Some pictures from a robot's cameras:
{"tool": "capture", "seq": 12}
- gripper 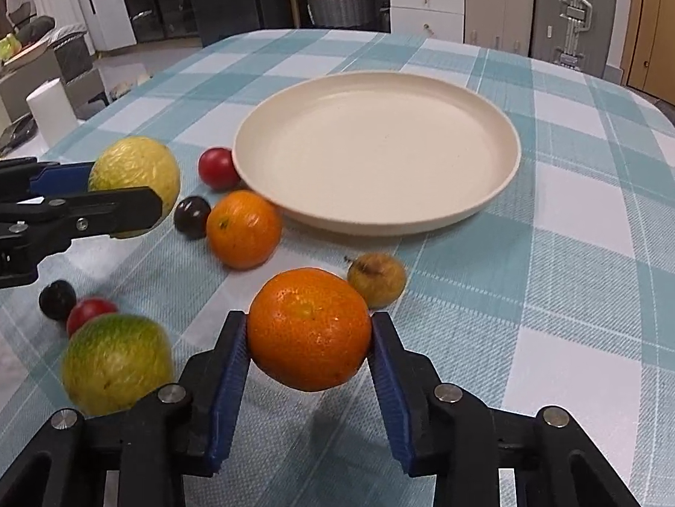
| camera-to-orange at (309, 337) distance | 9.9 centimetres |
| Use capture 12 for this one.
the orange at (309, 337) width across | 3.8 centimetres |
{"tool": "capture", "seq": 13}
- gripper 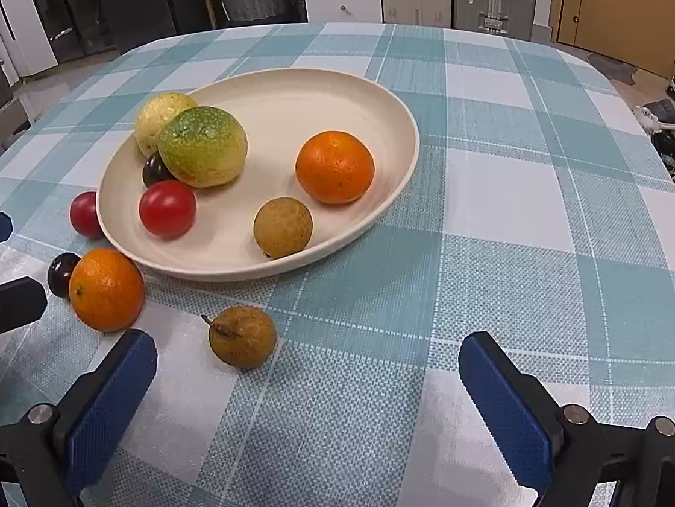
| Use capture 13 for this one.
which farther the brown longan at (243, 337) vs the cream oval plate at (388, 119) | the cream oval plate |
